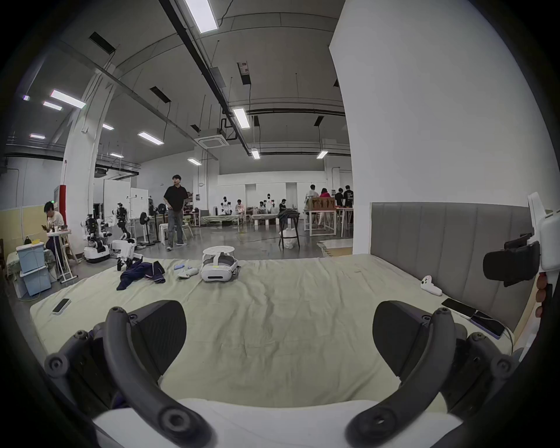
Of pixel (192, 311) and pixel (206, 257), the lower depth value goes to pixel (192, 311).
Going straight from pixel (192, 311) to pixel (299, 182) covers 6.67 m.
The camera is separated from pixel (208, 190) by 6.88 m.
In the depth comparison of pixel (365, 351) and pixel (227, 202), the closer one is pixel (365, 351).
